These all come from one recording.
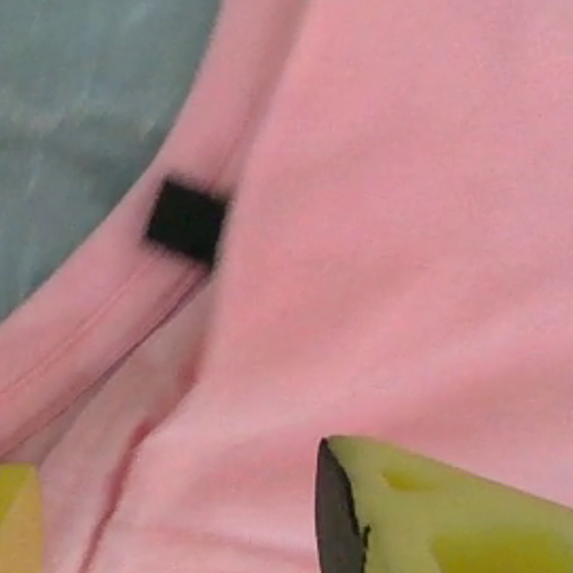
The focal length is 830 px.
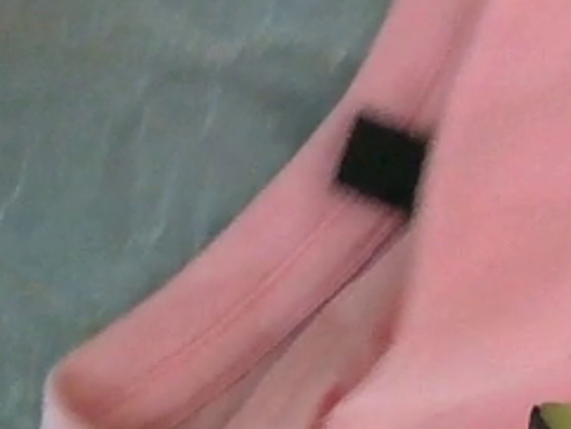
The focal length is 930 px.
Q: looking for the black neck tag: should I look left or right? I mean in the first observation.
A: Left
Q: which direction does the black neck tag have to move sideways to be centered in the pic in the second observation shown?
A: Left
